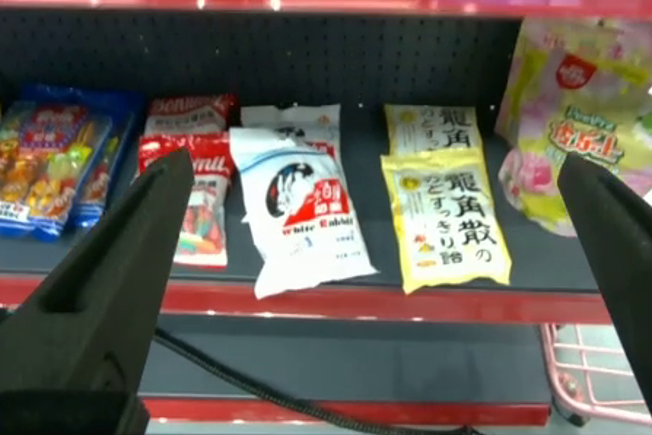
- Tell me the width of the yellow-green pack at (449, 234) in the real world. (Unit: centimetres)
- 10.2 cm
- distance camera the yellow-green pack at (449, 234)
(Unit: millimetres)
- 476 mm
